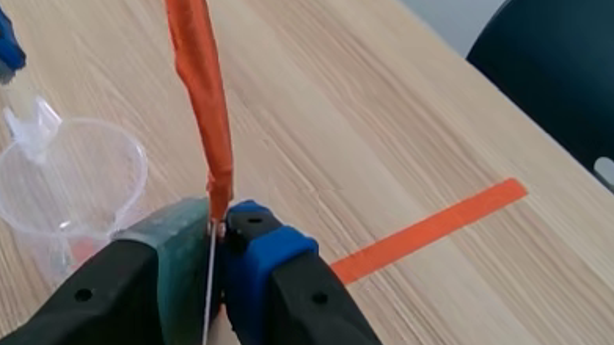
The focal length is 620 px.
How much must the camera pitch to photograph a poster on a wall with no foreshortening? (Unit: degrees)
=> 50°
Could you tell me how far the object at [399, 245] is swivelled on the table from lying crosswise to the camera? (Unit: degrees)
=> 31°
